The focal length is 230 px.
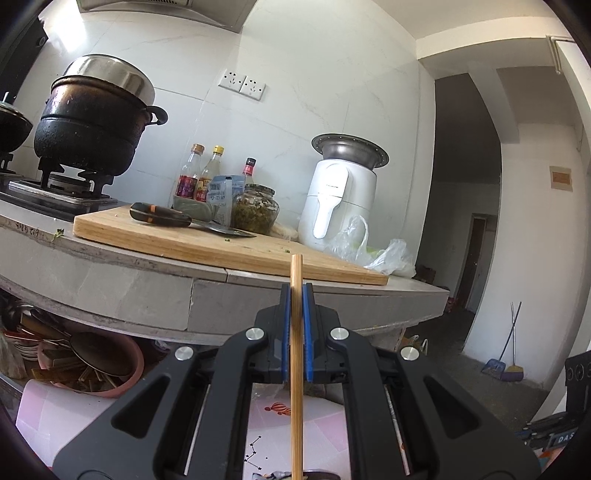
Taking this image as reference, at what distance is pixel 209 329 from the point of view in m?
0.200

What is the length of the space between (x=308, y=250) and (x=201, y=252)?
0.294m

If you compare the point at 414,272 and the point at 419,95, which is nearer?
the point at 414,272

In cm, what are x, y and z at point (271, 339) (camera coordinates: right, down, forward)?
(-1.0, 4.0, 8.0)

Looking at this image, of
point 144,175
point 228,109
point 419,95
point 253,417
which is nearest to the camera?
point 253,417

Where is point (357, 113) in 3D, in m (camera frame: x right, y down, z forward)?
(0.294, -0.588, 0.964)

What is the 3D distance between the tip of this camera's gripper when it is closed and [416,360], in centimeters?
8.2

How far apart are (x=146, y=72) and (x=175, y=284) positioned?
31.97 inches

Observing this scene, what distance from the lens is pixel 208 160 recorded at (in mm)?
683

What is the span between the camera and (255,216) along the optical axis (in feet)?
1.828

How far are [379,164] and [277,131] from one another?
394 millimetres

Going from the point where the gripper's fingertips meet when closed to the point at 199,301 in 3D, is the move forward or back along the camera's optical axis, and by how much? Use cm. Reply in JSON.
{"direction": "forward", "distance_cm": 6.3}

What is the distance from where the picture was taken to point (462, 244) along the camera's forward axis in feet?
12.031

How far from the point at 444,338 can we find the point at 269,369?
3071mm

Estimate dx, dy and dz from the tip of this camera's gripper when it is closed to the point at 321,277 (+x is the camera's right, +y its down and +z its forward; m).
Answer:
(0.031, 0.019, 0.148)

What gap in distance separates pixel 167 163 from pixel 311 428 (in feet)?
2.640

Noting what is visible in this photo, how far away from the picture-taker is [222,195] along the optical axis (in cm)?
60.0

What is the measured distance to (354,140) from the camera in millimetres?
638

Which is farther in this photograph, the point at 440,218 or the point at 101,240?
the point at 440,218

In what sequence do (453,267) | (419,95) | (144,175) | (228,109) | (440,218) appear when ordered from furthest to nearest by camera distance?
(440,218) → (453,267) → (419,95) → (228,109) → (144,175)

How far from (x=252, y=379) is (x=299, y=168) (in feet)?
2.773

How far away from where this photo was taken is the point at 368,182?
0.677 meters

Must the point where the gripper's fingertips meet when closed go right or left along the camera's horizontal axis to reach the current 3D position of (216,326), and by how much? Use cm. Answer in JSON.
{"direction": "left", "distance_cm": 8.0}

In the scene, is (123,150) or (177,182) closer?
(123,150)

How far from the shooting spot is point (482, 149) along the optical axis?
270.6 cm

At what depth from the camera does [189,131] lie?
0.636 metres

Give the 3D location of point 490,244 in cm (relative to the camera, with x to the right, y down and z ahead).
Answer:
(399.3, 19.4, 339.9)
